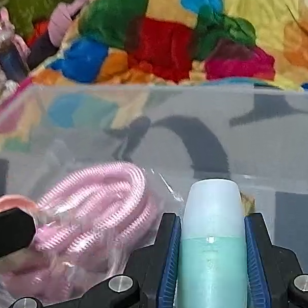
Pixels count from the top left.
The mint-green bottle seen at (211,267) appears at a camera distance of 9.9 cm.
As the crow flies, the mint-green bottle seen at (211,267) to the surface at (193,66) is 55.8 cm.
The distance separating the surface at (200,138) and the surface at (296,11) is roughly 54.0 cm.
The surface at (193,66) lies at roughly 61.1 cm from the camera.
In camera coordinates, the surface at (296,11) has a depth of 57.4 cm.
